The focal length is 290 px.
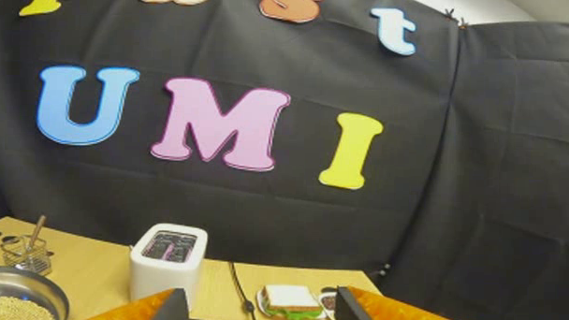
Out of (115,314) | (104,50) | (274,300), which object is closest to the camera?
(115,314)

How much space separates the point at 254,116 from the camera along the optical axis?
31.31 inches

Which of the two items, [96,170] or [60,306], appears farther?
[96,170]

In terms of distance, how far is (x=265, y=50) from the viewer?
78.0cm

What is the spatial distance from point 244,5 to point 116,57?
0.433 meters

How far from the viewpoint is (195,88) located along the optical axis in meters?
0.752

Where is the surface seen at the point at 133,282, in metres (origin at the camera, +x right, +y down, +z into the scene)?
(-0.264, 0.237, 0.400)

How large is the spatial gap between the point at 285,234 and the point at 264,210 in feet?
0.370

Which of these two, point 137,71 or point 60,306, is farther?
point 137,71

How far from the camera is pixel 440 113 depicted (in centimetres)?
92.8

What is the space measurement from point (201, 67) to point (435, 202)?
919 mm

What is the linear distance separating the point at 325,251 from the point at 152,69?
85.1 cm

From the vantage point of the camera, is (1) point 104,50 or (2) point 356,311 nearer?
(2) point 356,311

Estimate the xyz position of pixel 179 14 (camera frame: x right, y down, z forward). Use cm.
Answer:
(-30.8, -53.4, 71.9)

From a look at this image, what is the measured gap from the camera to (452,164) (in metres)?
0.894

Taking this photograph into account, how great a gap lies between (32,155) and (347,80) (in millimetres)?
1071

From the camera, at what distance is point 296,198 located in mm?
848

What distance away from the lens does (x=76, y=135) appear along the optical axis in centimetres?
69.6

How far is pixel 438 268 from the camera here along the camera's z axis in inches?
32.38

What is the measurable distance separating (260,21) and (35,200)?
3.291ft

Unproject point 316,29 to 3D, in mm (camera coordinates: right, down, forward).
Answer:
(111, -477, 802)

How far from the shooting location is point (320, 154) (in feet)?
2.778

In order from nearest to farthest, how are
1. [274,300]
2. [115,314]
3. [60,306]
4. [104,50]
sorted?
[115,314] < [60,306] < [274,300] < [104,50]
